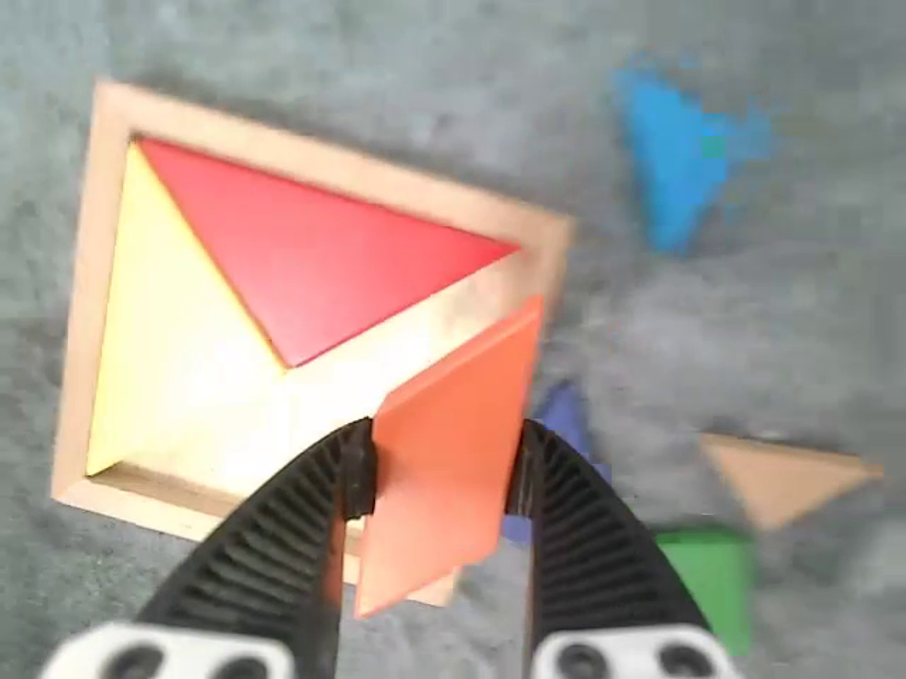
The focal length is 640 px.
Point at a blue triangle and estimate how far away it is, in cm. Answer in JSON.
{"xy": [680, 157], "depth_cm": 15.5}
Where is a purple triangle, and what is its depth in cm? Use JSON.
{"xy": [566, 418], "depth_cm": 17.9}
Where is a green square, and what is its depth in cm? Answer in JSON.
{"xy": [714, 573], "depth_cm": 18.6}
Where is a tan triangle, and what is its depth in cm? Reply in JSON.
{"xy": [779, 473], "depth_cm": 17.8}
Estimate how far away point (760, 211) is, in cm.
16.6
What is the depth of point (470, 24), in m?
0.158
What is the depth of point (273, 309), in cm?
17.1
